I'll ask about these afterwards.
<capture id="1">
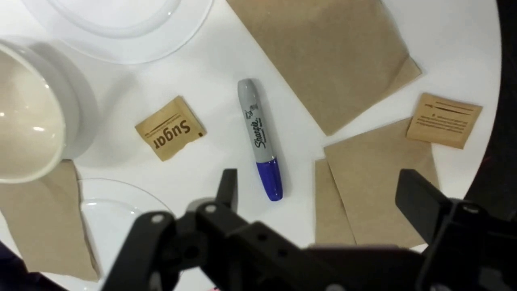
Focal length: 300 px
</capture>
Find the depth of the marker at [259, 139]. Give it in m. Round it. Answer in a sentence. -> From the look of it, the marker at [259, 139] is 0.30 metres from the camera.
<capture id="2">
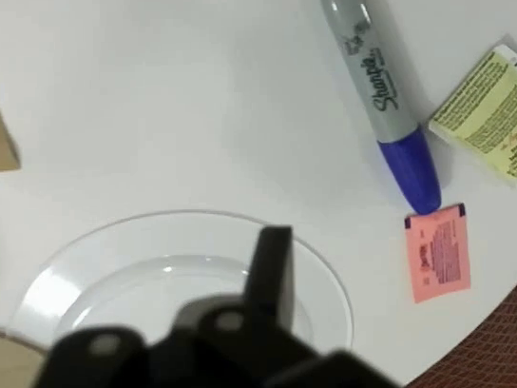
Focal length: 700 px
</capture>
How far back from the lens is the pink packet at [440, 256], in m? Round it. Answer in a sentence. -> The depth of the pink packet at [440, 256] is 0.40 metres.
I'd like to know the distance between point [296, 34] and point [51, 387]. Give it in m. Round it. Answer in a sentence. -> From point [296, 34] to point [51, 387] it is 0.24 metres.
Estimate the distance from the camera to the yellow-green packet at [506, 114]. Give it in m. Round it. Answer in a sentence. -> In camera coordinates, the yellow-green packet at [506, 114] has a depth of 0.35 metres.
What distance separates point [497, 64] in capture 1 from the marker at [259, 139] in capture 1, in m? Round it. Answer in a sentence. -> The distance from point [497, 64] in capture 1 to the marker at [259, 139] in capture 1 is 0.24 metres.
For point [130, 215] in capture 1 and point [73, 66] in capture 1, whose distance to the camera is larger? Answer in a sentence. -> Of the two, point [130, 215] in capture 1 and point [73, 66] in capture 1, the farther is point [130, 215] in capture 1.
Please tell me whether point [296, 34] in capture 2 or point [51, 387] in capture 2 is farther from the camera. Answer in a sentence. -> Of the two, point [296, 34] in capture 2 and point [51, 387] in capture 2, the farther is point [296, 34] in capture 2.
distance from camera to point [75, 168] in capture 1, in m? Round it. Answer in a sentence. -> Point [75, 168] in capture 1 is at a depth of 0.34 metres.
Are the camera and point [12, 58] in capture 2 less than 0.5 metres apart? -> Yes.
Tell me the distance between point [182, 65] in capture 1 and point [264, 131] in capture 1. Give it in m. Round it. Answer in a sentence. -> In the real scene, point [182, 65] in capture 1 and point [264, 131] in capture 1 are separated by 0.10 metres, point to point.
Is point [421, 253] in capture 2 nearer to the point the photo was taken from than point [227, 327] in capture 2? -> No.
